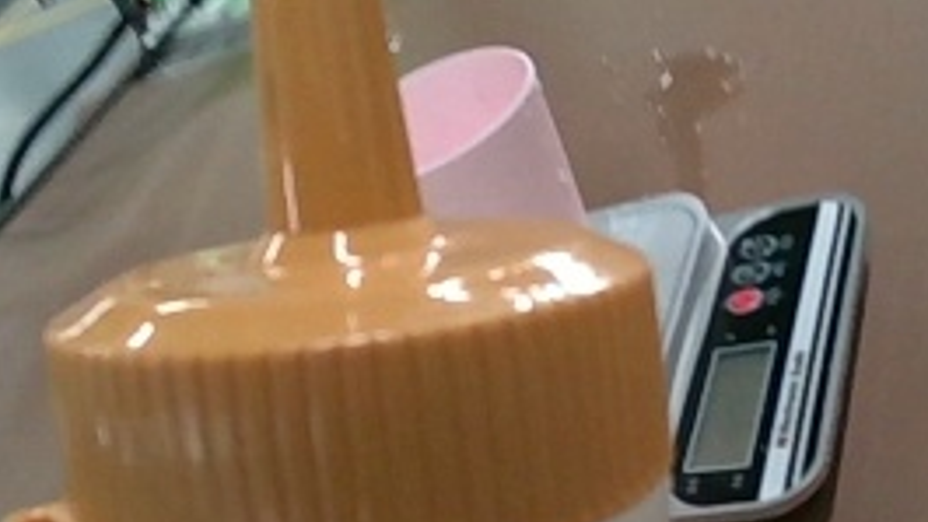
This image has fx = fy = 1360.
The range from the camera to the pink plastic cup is 0.401 m.
